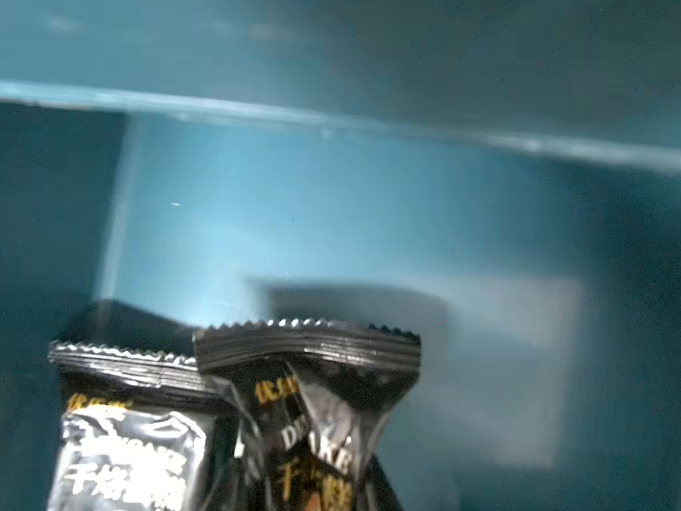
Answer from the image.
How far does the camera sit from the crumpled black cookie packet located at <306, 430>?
7.6 cm, roughly.
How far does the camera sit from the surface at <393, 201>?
11.9 cm, roughly.
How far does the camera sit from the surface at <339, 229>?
11.7 cm, roughly.
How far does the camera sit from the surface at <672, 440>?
11.6 cm, roughly.
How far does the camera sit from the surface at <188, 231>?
11.5 cm, roughly.
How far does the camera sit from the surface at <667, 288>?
12.0 cm, roughly.
